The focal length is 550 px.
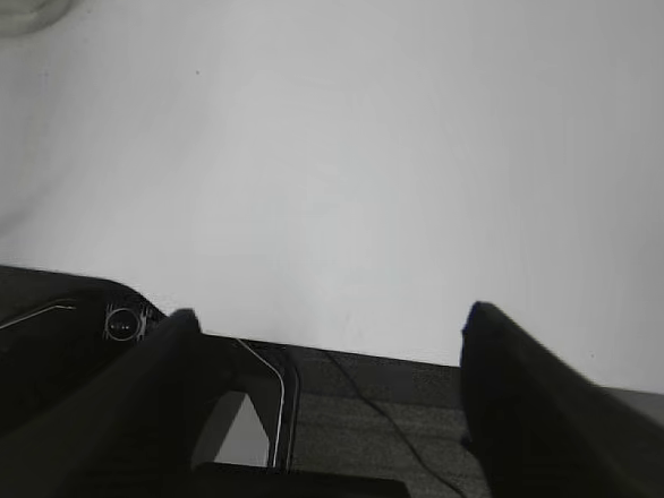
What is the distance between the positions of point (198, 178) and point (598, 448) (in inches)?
11.40

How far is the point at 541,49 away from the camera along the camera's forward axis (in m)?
0.334

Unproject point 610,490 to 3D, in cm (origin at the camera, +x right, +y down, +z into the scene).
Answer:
(3.1, 2.7, 6.2)

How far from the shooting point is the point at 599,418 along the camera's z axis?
77mm

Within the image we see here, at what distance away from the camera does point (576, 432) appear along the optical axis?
7.3 centimetres

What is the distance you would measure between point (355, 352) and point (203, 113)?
167mm

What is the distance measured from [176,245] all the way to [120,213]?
0.121ft

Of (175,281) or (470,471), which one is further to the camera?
(470,471)

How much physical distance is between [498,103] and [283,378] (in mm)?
768

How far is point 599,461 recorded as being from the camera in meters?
0.067

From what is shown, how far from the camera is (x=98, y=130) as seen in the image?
1.074 ft

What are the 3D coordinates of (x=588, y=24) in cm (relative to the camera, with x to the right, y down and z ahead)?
(15.6, -13.7, 33.5)

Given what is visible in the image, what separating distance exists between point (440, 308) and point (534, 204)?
0.278ft

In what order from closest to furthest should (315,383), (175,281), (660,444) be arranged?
(660,444)
(175,281)
(315,383)

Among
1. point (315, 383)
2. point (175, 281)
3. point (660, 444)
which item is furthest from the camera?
point (315, 383)

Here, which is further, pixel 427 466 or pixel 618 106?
pixel 427 466

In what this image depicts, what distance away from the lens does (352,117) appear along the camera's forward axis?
0.331 metres

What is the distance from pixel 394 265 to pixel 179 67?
0.567 ft

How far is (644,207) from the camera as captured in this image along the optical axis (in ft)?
1.095

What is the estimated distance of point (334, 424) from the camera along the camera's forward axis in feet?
3.450

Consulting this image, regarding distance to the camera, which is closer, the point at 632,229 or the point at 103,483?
the point at 103,483

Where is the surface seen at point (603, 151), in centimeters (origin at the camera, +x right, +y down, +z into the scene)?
(16.4, -5.9, 33.4)

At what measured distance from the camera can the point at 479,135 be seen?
1.091 ft
